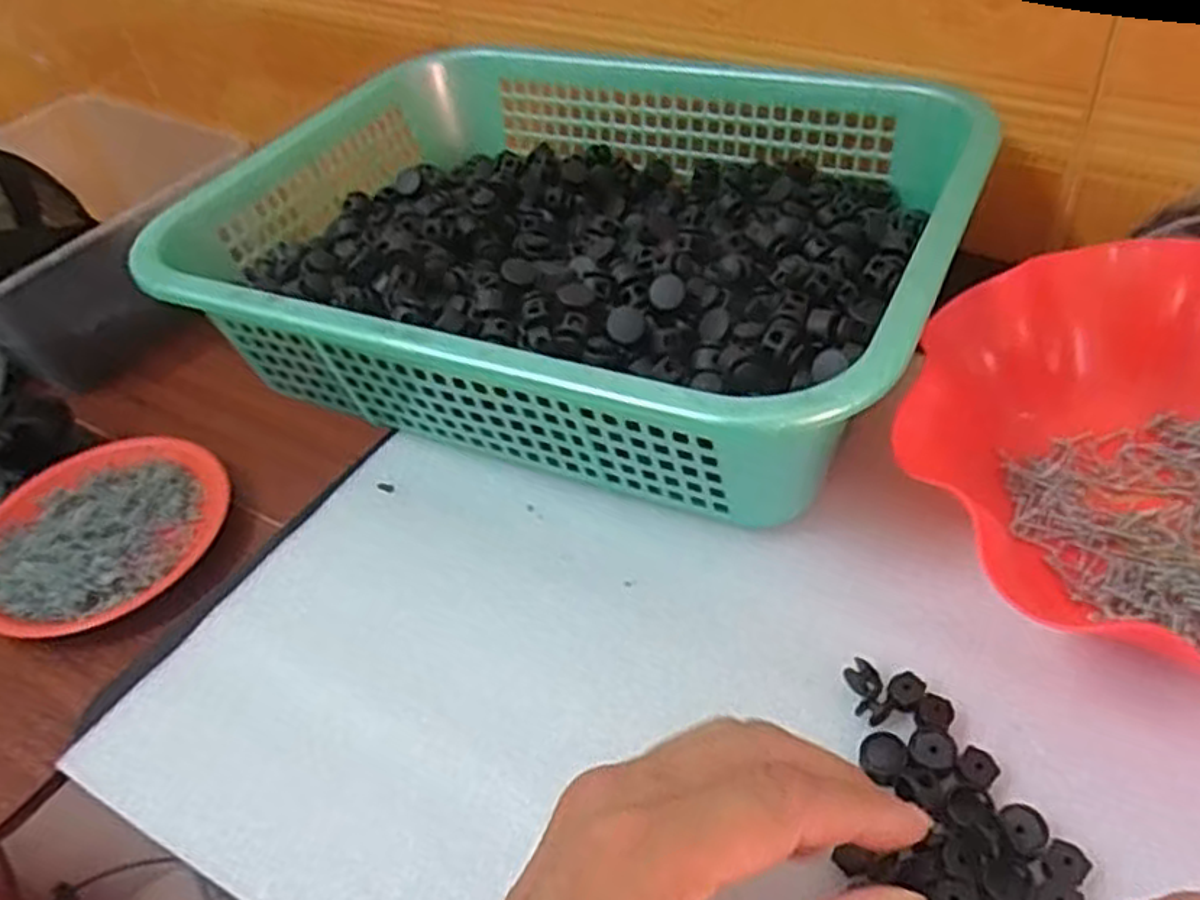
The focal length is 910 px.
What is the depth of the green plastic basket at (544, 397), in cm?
49.7
